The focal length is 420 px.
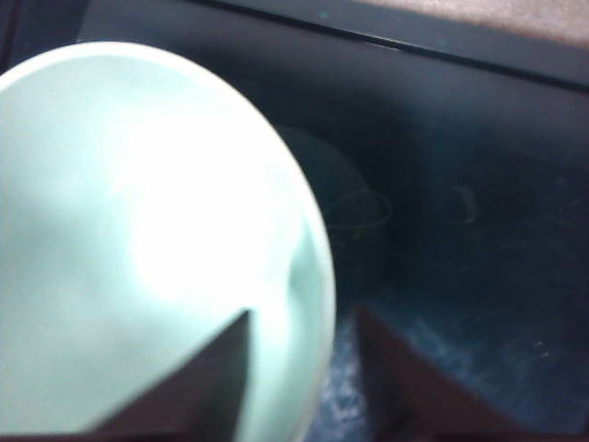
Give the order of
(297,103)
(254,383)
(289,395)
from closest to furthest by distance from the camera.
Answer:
(289,395), (254,383), (297,103)

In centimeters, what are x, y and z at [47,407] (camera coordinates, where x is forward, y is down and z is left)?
(13.2, 5.8, 7.7)

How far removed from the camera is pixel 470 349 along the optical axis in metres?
0.134

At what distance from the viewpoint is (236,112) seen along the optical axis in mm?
92

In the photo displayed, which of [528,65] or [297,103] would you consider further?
[297,103]

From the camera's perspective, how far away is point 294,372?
4.25 inches

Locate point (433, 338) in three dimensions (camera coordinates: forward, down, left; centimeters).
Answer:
(13.7, 3.8, -4.5)

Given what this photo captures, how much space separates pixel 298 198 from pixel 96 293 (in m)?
0.100

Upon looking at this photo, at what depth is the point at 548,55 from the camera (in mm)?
123

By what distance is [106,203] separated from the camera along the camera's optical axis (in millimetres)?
151

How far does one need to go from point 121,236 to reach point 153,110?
5.5 centimetres

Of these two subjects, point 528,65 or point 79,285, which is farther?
point 79,285

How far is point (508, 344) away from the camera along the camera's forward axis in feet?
0.429

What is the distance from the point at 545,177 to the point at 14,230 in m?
0.167

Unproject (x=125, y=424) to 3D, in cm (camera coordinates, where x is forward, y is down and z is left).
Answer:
(6.9, 3.3, 2.8)

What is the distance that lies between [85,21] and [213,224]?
0.100m

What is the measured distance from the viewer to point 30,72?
0.106 metres

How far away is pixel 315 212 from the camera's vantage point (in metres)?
0.090

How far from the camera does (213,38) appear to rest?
0.509 ft

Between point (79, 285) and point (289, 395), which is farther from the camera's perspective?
point (79, 285)

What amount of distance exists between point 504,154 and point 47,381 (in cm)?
16.2

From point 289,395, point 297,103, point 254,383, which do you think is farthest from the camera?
point 297,103

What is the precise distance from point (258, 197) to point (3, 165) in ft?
0.247
